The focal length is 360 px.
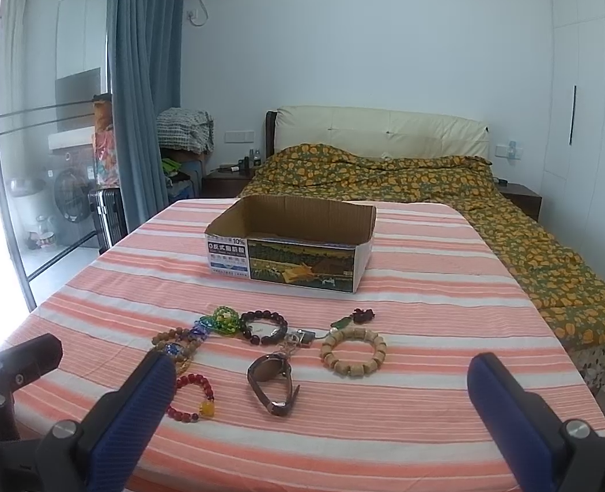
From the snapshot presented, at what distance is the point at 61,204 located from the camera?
243.7cm

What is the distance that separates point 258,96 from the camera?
8.891ft

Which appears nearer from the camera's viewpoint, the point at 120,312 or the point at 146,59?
the point at 120,312

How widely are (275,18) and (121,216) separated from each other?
1914 mm

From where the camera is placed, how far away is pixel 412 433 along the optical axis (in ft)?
1.051

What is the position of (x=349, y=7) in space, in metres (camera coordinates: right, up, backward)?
(0.346, 1.879, -2.316)

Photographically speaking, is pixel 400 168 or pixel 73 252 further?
pixel 400 168

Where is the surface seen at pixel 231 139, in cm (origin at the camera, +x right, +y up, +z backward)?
(-61.3, 90.8, -288.9)

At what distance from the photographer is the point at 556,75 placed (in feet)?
7.109

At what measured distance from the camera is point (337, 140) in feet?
8.457

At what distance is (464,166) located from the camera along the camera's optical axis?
2404 mm

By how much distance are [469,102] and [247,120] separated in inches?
72.48

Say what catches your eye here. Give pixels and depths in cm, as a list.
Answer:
- watch (273, 380): 40.5 cm

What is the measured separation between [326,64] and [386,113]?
621mm

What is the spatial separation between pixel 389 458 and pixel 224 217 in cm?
55.2

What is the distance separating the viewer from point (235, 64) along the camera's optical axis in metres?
2.625

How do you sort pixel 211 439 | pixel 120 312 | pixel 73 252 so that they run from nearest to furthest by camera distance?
pixel 211 439, pixel 120 312, pixel 73 252

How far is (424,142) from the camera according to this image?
2501 mm
